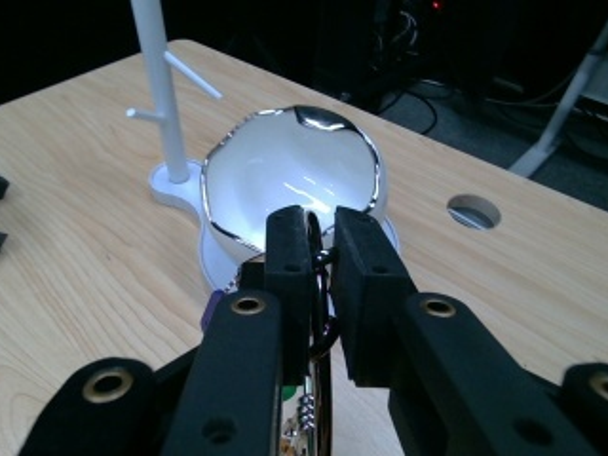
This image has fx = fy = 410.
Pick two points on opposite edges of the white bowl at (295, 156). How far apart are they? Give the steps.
Real span ≈ 12.9 cm
Edges: (203, 196), (380, 162)
Apparent span = √((380 − 203)² + (196 − 162)²) = 180 px
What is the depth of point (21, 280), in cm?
34.1
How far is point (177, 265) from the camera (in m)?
0.35
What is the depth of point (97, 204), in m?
0.41
